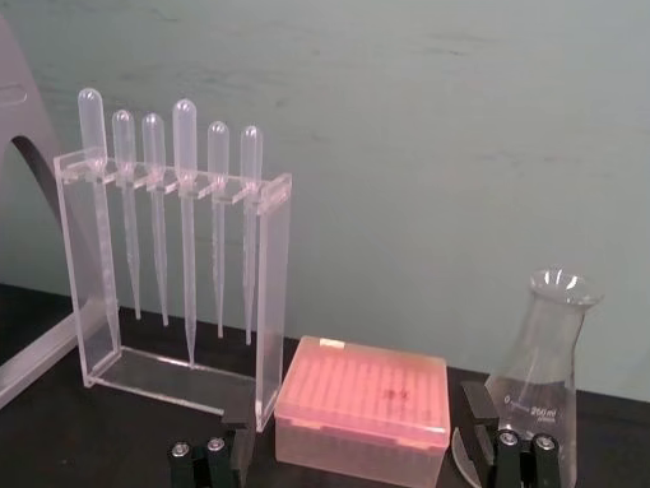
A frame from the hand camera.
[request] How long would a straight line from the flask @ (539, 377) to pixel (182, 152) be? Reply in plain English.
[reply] Taking depth into account, the flask @ (539, 377) and pixel (182, 152) are 0.266 meters apart.
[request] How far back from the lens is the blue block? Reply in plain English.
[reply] No blue block in view, so I can't say.
